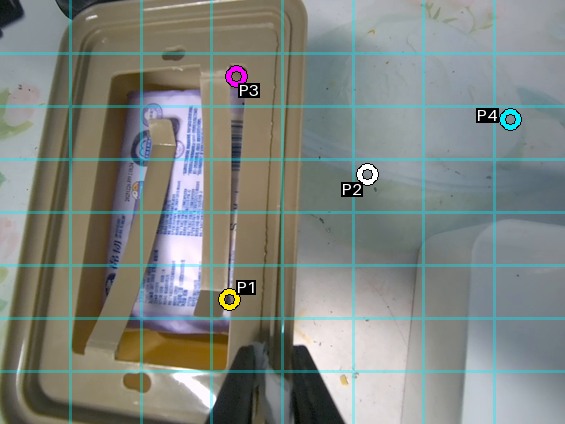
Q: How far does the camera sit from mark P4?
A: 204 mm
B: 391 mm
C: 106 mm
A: A: 204 mm
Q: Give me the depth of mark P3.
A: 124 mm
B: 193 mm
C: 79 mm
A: A: 124 mm
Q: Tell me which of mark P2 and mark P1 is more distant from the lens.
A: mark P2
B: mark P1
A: A: mark P2
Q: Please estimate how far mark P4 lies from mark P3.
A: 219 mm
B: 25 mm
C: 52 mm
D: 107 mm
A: A: 219 mm
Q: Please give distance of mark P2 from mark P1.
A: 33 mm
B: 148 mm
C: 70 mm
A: B: 148 mm
